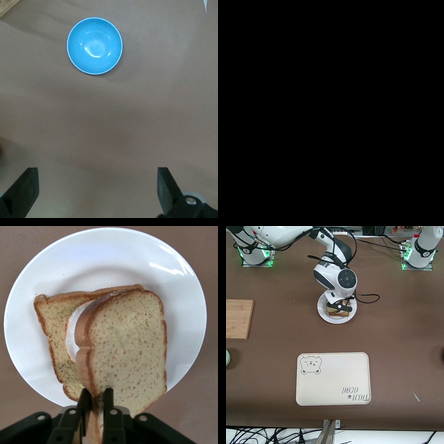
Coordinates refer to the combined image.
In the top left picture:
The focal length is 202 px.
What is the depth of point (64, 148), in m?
0.59
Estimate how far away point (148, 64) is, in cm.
53.8
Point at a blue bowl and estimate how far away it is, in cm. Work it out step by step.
Location: (95, 46)
Endpoints: (94, 17), (94, 75)
Apparent span = 75 - 17 = 58 px
Actual span ~ 13.7 cm
Depth = focal length * actual span / apparent span = 202 * 13.7 / 58 = 47.7 cm
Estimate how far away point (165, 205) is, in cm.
12.7
